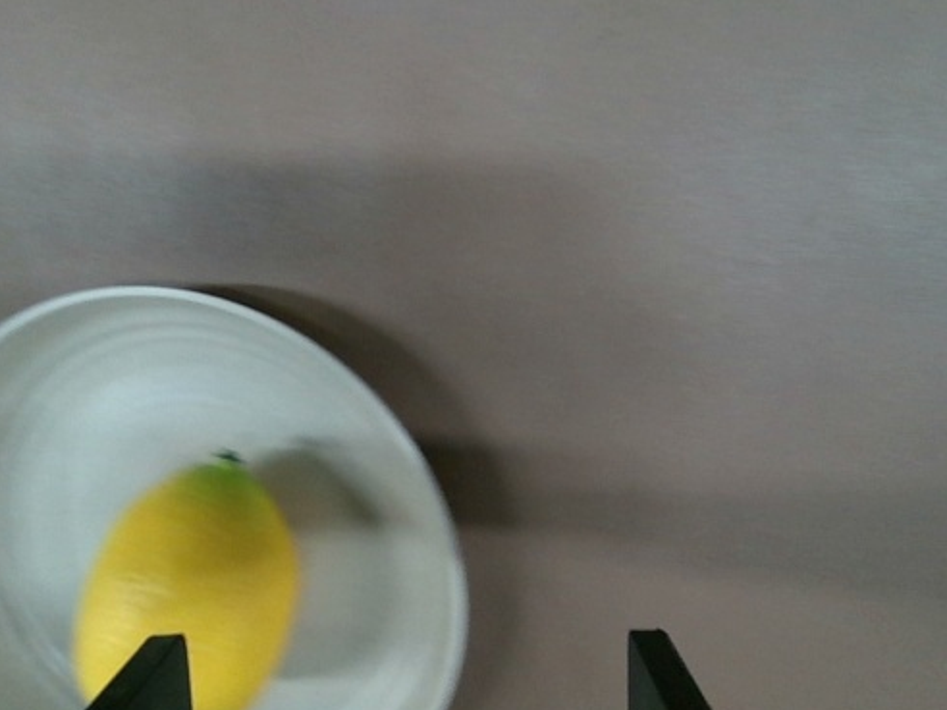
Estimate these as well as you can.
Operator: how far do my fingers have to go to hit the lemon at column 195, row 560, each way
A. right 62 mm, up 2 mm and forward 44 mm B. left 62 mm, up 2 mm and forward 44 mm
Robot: B
